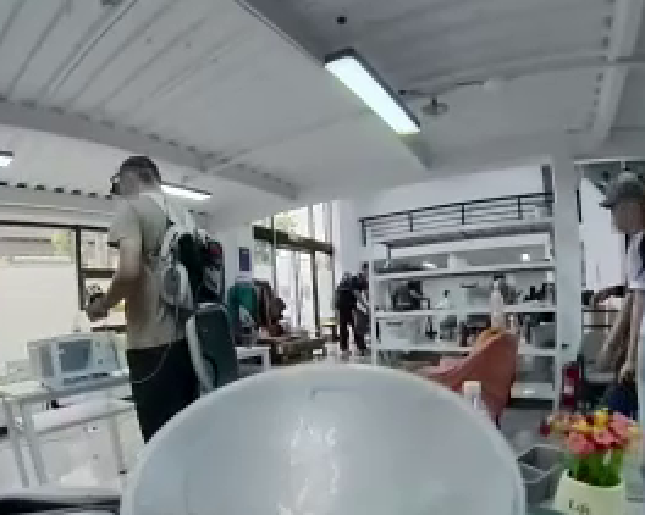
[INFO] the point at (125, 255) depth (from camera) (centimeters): 138.4
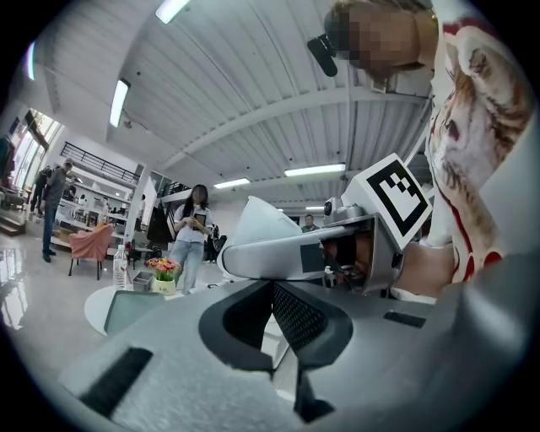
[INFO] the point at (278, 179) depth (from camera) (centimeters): 367.2
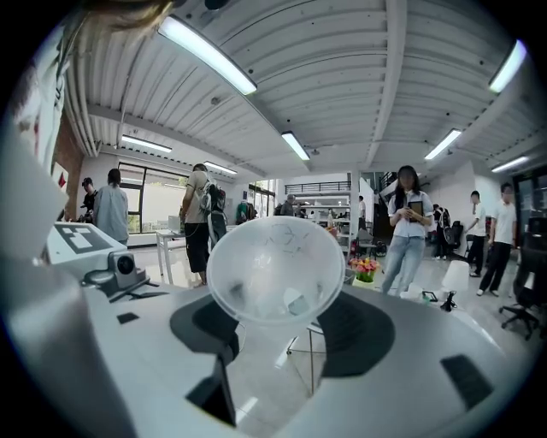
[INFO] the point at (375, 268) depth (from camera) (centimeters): 54.7
